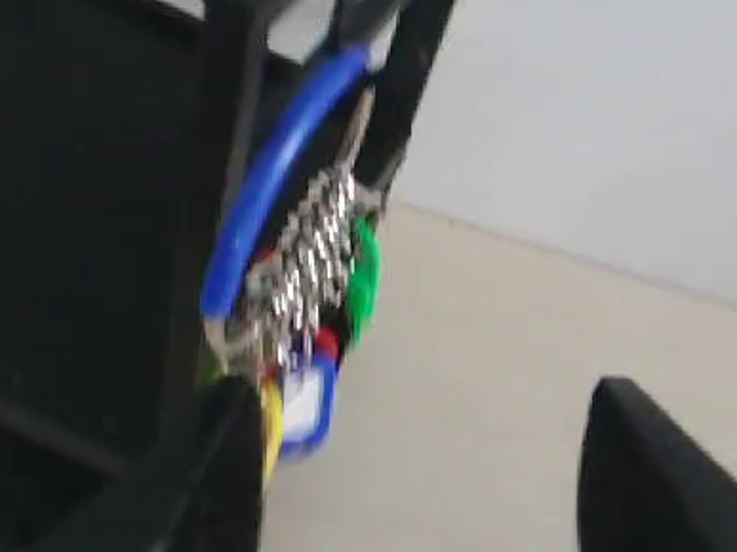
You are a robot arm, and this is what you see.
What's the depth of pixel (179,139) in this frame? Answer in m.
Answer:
0.445m
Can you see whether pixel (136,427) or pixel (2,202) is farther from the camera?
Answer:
pixel (2,202)
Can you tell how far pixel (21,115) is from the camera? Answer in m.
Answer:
0.437m
